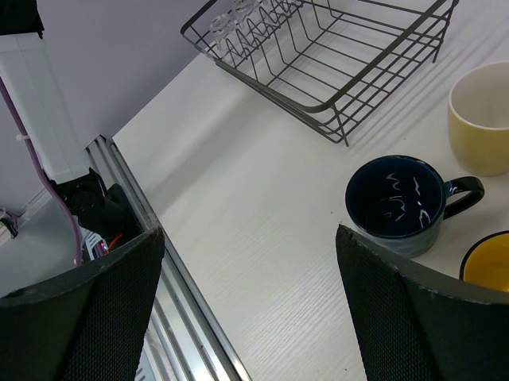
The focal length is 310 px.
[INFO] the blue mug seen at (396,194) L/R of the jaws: right
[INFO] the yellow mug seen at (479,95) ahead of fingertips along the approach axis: 19.0cm
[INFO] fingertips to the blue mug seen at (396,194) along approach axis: 13.9cm
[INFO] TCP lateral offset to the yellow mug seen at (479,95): right: 23.1cm
